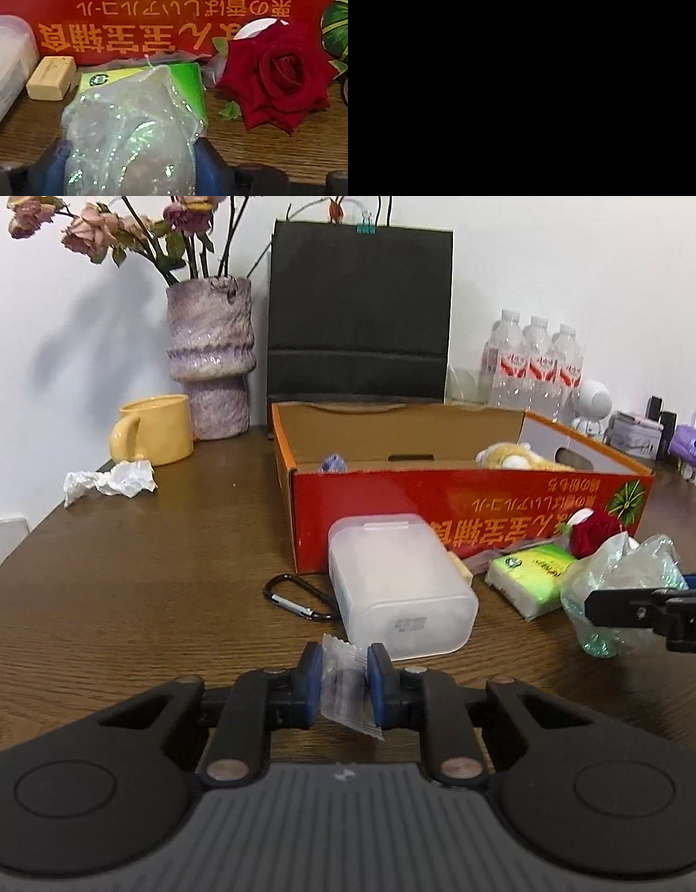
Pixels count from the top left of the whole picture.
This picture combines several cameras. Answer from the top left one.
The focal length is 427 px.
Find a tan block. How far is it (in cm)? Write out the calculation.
Position in the image: (49, 77)
Opposite edges: (35, 69), (69, 86)
Size in the image = √((69 - 35)² + (86 - 69)²) = 38 px
Real size ≈ 2.4 cm
Distance from the camera = focal length · real size / size in the image = 427 · 2.4 / 38 = 27.0 cm
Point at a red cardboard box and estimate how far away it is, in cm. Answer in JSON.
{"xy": [176, 0], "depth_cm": 23.1}
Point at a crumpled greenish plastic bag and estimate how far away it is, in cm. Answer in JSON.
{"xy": [130, 160], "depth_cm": 11.5}
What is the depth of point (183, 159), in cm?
11.7
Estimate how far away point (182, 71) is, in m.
0.23
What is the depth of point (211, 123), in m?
0.22
